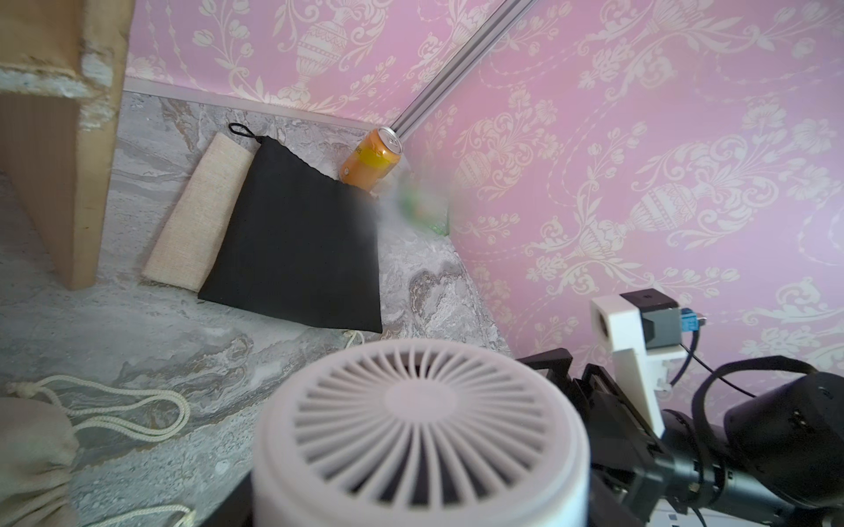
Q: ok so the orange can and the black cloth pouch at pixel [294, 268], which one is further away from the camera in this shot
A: It's the orange can.
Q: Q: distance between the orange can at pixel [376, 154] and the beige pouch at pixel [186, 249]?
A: I get 11.2in.
